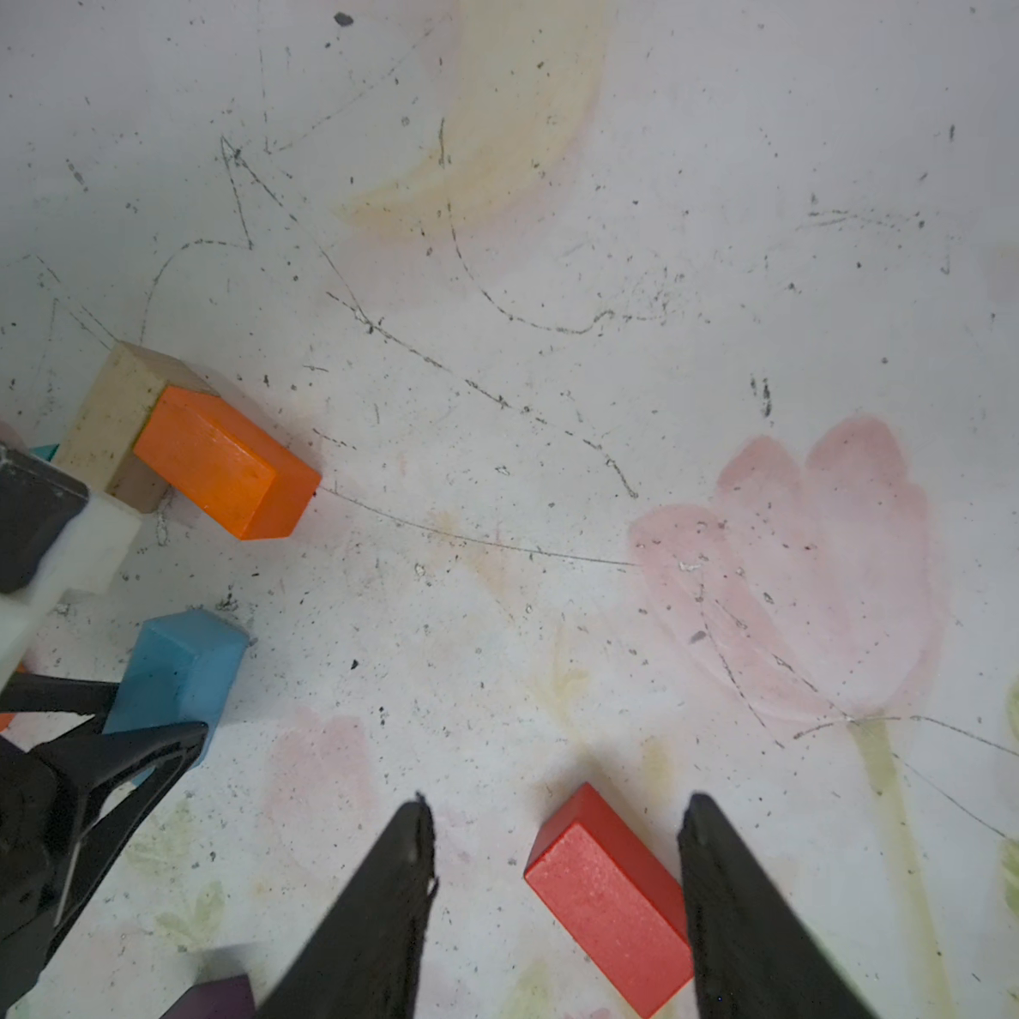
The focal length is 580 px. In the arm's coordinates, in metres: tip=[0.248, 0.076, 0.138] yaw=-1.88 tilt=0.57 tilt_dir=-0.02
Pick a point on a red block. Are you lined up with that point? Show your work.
Red block: pixel (594, 873)
Where the gripper would land: (614, 676)
Offset right in the image ≈ -0.004 m
Offset up in the image ≈ -0.055 m
Image right, in the arm's axes = (cos(yaw), sin(yaw)) = (cos(-1.88), sin(-1.88)) = (-0.304, -0.953)
Image up, in the arm's axes = (-sin(yaw), cos(yaw)) = (0.953, -0.304)
Move = offset right * image right + offset up * image up = -0.004 * (-0.304, -0.953) + (-0.055) * (0.953, -0.304) = (-0.051, 0.021) m
Goal = tip + move = (0.248, 0.076) + (-0.051, 0.021) = (0.197, 0.097) m
Length of the move = sqrt((-0.051)^2 + 0.021^2) = 0.055 m
Lined up (within 0.02 m)? 0.055 >= 0.02, so no
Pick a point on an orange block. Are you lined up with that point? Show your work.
Orange block: pixel (200, 444)
Where the gripper would land: (614, 676)
Offset right in the image ≈ -0.156 m
Offset up in the image ≈ 0.083 m
Image right, in the arm's axes = (cos(yaw), sin(yaw)) = (cos(-1.88), sin(-1.88)) = (-0.304, -0.953)
Image up, in the arm's axes = (-sin(yaw), cos(yaw)) = (0.953, -0.304)
Move = offset right * image right + offset up * image up = -0.156 * (-0.304, -0.953) + 0.083 * (0.953, -0.304) = (0.127, 0.123) m
Goal = tip + move = (0.248, 0.076) + (0.127, 0.123) = (0.375, 0.199) m
Length of the move = sqrt(0.127^2 + 0.123^2) = 0.177 m
Lined up (within 0.02 m)? 0.177 >= 0.02, so no
